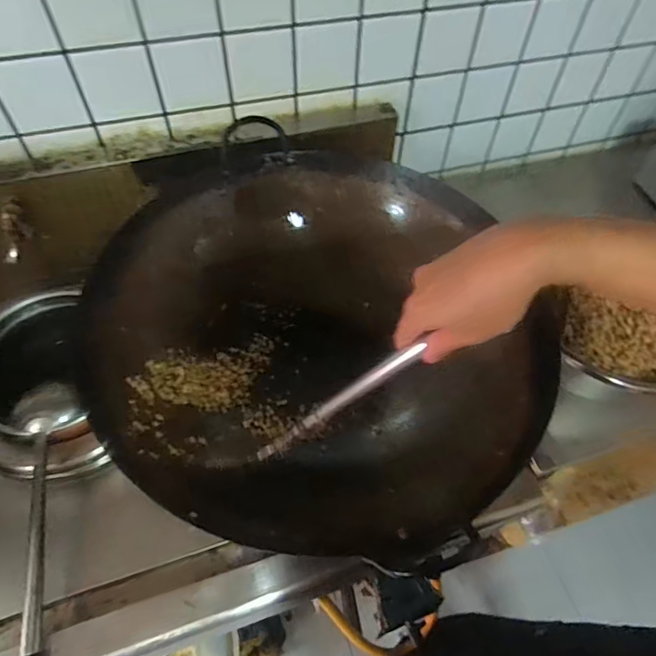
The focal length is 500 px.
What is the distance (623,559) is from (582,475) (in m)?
0.261

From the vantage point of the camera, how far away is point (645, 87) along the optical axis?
0.963 m

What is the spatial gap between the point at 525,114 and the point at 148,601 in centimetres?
103.1

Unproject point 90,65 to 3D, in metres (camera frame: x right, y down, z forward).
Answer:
(-0.308, -0.339, 0.673)

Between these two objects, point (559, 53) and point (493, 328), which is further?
point (559, 53)

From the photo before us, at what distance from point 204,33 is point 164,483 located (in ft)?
1.881

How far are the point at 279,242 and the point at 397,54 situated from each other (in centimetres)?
33.7

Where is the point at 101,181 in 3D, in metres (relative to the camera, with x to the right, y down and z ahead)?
(-0.328, -0.211, 0.744)

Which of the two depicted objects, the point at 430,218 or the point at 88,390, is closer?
the point at 88,390

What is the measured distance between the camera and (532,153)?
3.356ft

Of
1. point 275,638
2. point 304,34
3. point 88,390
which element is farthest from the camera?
point 275,638

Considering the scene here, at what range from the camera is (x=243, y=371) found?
728 mm

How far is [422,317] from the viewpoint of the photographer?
0.331 metres

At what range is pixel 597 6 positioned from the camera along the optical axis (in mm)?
812

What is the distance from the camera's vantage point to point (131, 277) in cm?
68.5

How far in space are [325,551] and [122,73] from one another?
2.159 feet

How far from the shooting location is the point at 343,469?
0.628 m

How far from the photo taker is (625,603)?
1241mm

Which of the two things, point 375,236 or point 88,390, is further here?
point 375,236

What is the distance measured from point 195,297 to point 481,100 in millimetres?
612

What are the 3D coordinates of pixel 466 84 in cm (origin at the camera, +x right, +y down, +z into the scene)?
(23.7, -41.5, 86.6)

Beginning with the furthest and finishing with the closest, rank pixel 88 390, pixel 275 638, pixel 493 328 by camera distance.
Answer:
pixel 275 638
pixel 88 390
pixel 493 328

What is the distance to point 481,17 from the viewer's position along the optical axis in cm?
77.0
